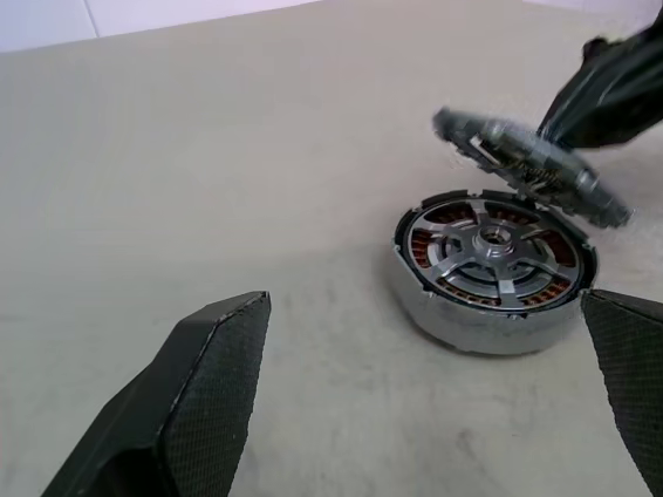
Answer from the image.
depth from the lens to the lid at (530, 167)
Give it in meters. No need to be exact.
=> 0.16 m from the camera.
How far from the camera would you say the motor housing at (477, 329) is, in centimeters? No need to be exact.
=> Its depth is about 17 cm.
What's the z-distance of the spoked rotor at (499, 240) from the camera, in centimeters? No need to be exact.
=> The camera is 19 cm from the spoked rotor at (499, 240).
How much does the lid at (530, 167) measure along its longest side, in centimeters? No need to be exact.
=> around 8 cm
